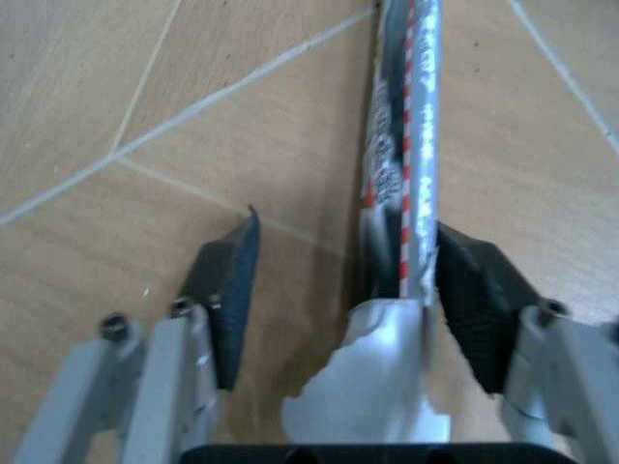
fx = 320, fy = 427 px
depth at the spot at pixel (404, 59) = 13 centimetres
depth at the spot at pixel (519, 357) = 8 centimetres
depth at the spot at pixel (451, 243) = 11 centimetres
depth at the spot at pixel (497, 279) = 9 centimetres
depth at the spot at pixel (503, 371) = 9 centimetres
depth at the spot at pixel (411, 65) = 13 centimetres
spatial distance the spot at pixel (503, 371) to the spot at pixel (497, 279) = 2 centimetres
